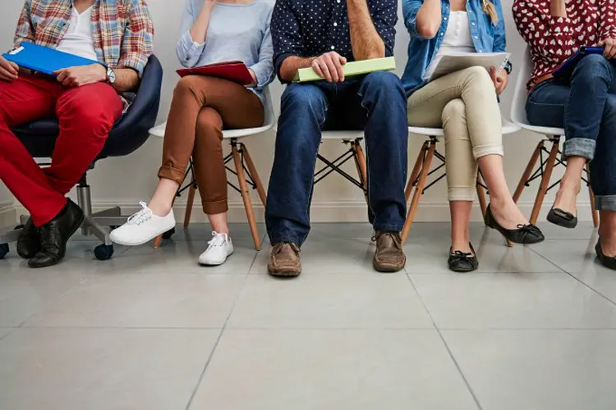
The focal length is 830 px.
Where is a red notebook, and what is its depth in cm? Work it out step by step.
Position in the image: (222, 71)
Opposite edges: (178, 70), (251, 75)
Size in the image = sqrt((251 - 178)**2 + (75 - 70)**2) = 73 px
Actual size ~ 23.8 cm
Depth = focal length * actual size / size in the image = 830 * 23.8 / 73 = 270.6 cm
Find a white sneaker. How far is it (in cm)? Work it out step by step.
Position in the image: (142, 227)
Opposite edges: (110, 239), (174, 216)
Size in the image = sqrt((174 - 110)**2 + (239 - 216)**2) = 68 px
Actual size ~ 21.2 cm
Depth = focal length * actual size / size in the image = 830 * 21.2 / 68 = 258.8 cm
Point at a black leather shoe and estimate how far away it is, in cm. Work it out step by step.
Position in the image: (57, 236)
Opposite edges: (38, 266), (76, 204)
Size in the image = sqrt((76 - 38)**2 + (266 - 204)**2) = 73 px
Actual size ~ 23.9 cm
Depth = focal length * actual size / size in the image = 830 * 23.9 / 73 = 271.7 cm
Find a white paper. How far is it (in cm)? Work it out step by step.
Position in the image: (465, 62)
Opposite edges: (425, 70), (510, 56)
Size in the image = sqrt((510 - 425)**2 + (70 - 56)**2) = 86 px
Actual size ~ 27.7 cm
Depth = focal length * actual size / size in the image = 830 * 27.7 / 86 = 267.3 cm
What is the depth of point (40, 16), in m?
2.956
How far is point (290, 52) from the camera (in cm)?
278.1
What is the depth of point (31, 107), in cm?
275.0
